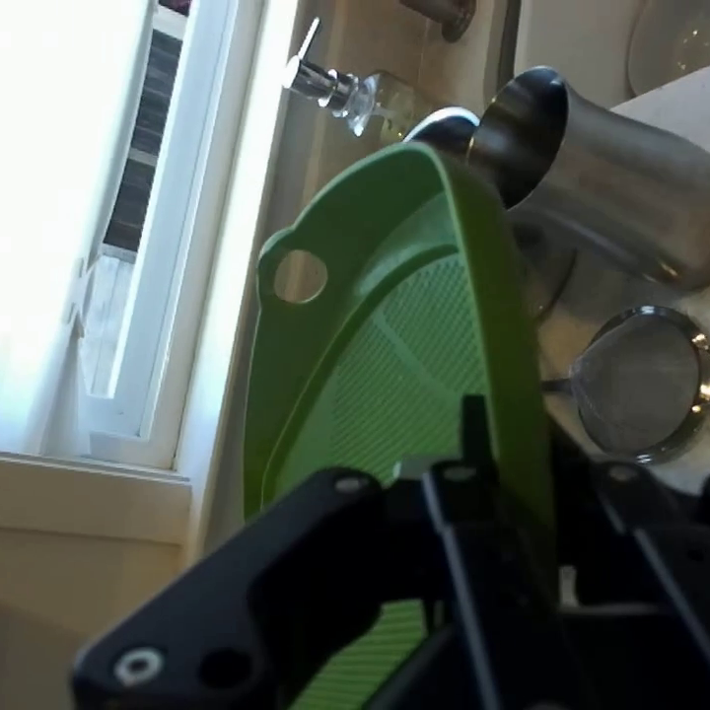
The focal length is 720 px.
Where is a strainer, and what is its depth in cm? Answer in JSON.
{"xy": [639, 386], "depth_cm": 42.7}
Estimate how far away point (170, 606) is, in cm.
9.3
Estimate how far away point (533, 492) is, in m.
0.137
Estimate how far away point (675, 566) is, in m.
0.096
